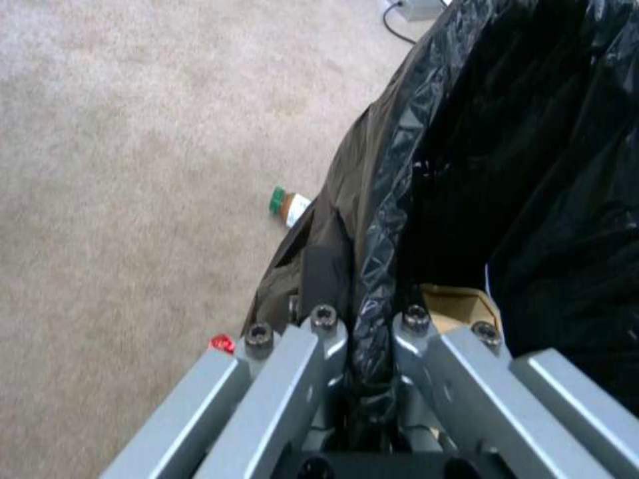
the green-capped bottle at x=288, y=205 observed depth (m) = 0.61
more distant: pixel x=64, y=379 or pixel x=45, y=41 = pixel x=45, y=41
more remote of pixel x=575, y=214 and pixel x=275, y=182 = pixel x=275, y=182
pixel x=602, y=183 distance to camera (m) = 0.17
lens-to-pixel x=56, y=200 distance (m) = 0.52
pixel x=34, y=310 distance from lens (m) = 0.44
